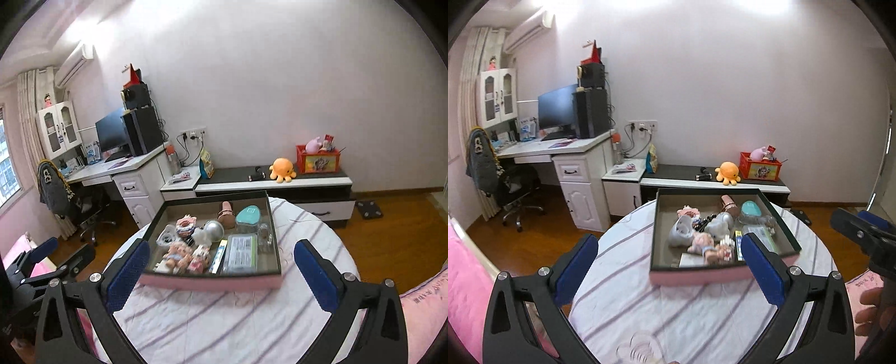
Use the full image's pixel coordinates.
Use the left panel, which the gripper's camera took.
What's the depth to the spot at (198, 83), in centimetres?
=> 119.6 centimetres.
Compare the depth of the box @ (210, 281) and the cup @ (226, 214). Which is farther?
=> The cup is the more distant one.
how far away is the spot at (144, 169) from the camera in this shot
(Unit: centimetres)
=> Roughly 117.1 centimetres.
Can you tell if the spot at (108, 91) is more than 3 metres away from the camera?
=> No
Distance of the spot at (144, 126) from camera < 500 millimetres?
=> No
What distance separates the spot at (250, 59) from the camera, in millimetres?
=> 1023 millimetres, roughly.
